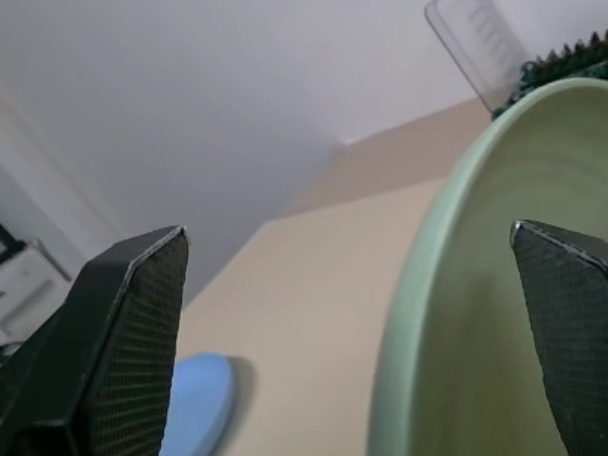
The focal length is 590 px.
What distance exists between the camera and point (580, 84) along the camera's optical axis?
0.471ft

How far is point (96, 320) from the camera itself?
0.07 m

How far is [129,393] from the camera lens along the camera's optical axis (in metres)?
0.07

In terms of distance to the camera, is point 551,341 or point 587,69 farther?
point 587,69

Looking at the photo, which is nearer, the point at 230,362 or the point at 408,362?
the point at 408,362

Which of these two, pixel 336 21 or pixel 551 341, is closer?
pixel 551 341

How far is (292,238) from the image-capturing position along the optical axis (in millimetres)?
757

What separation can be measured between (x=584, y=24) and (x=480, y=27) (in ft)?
0.36

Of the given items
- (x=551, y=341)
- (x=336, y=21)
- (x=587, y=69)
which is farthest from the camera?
(x=336, y=21)

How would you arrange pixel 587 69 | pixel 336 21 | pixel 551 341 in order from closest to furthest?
pixel 551 341, pixel 587 69, pixel 336 21

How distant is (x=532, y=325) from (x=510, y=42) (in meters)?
0.67

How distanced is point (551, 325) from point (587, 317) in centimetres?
1.2

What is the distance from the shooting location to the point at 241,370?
22.13 inches

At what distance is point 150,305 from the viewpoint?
80mm

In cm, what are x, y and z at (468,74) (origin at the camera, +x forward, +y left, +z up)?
(66.9, -18.7, 17.6)

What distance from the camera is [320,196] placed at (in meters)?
0.82

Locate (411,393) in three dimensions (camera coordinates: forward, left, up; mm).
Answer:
(92, -17, -25)

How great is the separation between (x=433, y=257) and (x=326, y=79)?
81.9 cm

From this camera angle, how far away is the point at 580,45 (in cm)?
60.2

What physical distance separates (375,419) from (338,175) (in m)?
0.76

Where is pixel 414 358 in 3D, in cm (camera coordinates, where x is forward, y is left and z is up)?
(9.4, -1.7, -2.0)

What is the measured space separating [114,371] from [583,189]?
0.14 metres

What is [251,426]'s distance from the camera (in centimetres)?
47.3
